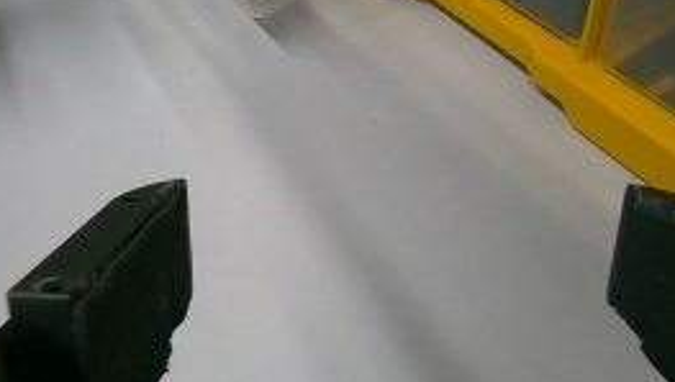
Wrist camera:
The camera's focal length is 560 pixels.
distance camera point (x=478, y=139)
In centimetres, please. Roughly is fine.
approximately 24 centimetres
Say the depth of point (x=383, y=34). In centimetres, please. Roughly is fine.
approximately 29 centimetres
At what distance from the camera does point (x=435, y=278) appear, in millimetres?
approximately 207 millimetres
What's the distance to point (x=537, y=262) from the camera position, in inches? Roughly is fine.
approximately 8 inches
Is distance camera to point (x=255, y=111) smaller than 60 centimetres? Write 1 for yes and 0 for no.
1
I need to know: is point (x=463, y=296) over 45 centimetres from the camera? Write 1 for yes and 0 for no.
0
